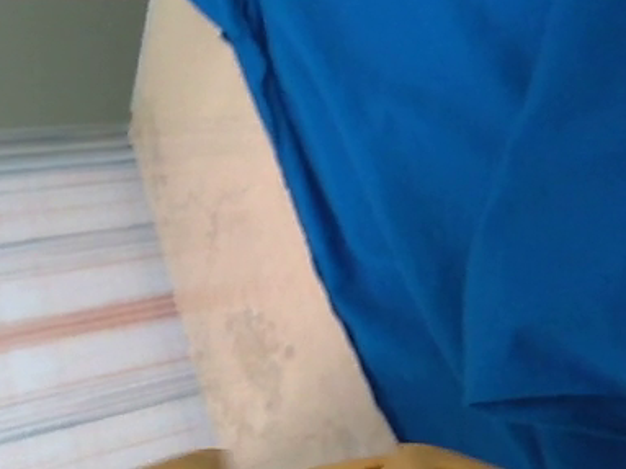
[request] In the actual world, the spot at (4, 203) is how far from the spot at (585, 164) in inches? A rough figure will do. Write numbers in words.
[reply] thirty inches
[request] Hey, which is nearer the camera, the spot at (97, 343) or the spot at (232, 285)?
[reply] the spot at (232, 285)
[request] How far away does the spot at (585, 164) sit from the point where this was shot in inches? A rough figure will do. Write numbers in words.
[reply] eight inches
